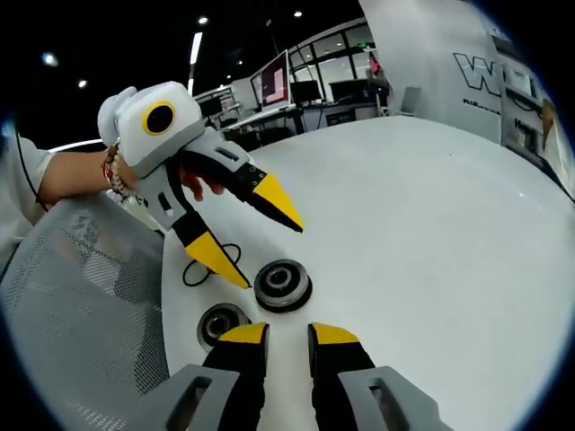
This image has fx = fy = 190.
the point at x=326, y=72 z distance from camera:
277.5 centimetres
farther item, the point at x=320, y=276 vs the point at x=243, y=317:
The point at x=320, y=276
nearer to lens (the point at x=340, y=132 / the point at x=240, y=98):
The point at x=340, y=132
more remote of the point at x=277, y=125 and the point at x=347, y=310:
The point at x=277, y=125
